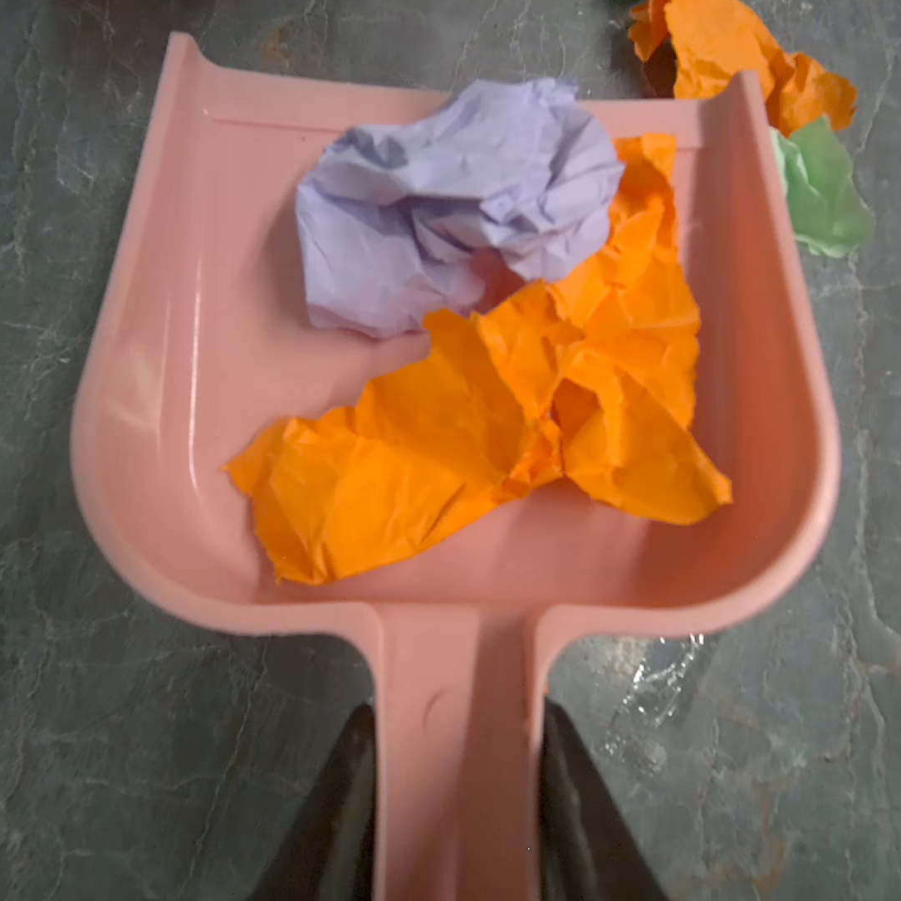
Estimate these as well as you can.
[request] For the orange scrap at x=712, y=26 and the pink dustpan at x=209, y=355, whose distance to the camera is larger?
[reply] the orange scrap
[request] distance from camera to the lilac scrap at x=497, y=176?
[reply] roughly 0.118 m
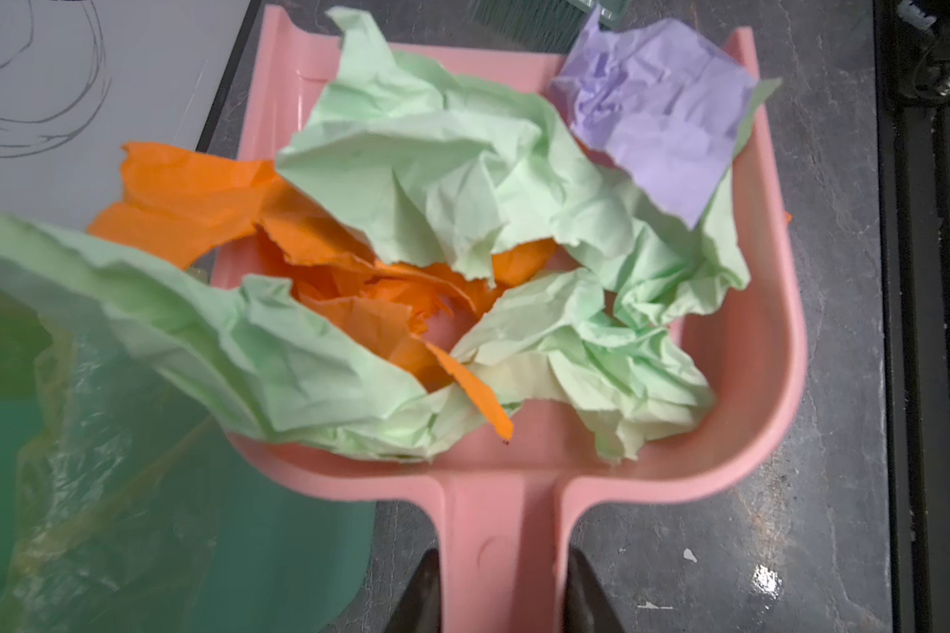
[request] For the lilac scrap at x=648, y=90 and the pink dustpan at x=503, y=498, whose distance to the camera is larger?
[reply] the lilac scrap
